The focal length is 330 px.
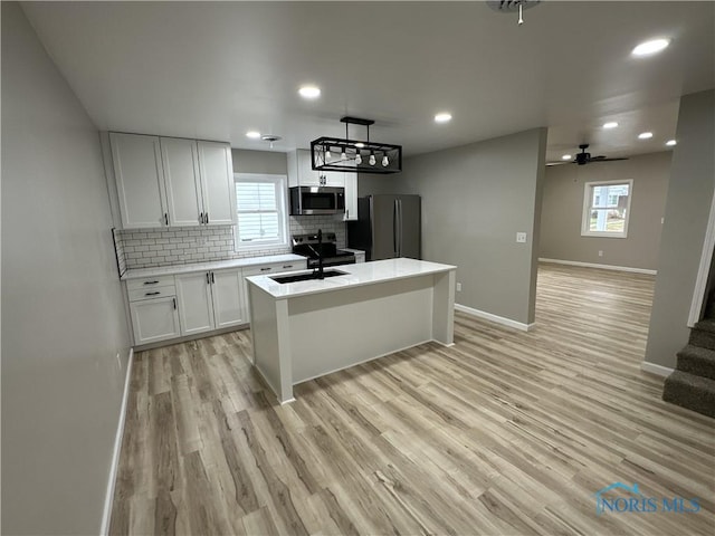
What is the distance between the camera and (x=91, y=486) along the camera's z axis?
151cm

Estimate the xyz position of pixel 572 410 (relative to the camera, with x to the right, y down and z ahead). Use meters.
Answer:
(1.64, 1.08, 2.52)

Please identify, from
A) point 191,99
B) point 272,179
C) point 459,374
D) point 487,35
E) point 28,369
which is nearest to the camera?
point 28,369

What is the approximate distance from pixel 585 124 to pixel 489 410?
3.31 metres

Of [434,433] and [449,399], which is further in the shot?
[449,399]

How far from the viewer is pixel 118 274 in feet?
11.2

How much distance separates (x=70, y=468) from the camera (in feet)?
4.23

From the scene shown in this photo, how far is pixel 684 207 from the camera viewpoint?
8.93ft

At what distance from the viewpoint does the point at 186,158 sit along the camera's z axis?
388 cm

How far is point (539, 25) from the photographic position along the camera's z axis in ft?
5.30

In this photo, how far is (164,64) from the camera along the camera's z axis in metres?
1.95

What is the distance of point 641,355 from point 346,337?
119 inches

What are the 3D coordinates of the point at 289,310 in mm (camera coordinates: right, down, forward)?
(-585, 372, 2867)

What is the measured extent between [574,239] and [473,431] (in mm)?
7624

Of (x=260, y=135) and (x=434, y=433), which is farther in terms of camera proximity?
(x=260, y=135)

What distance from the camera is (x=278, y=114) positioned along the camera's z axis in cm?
299

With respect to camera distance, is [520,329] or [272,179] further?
[272,179]

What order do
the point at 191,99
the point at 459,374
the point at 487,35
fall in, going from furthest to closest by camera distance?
the point at 459,374, the point at 191,99, the point at 487,35

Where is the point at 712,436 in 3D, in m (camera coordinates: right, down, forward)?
(2.37, 1.12, 2.21)

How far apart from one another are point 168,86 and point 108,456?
2387mm

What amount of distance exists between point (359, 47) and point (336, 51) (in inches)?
5.3

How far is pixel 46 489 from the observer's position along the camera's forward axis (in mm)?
1054

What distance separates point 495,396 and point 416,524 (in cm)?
138
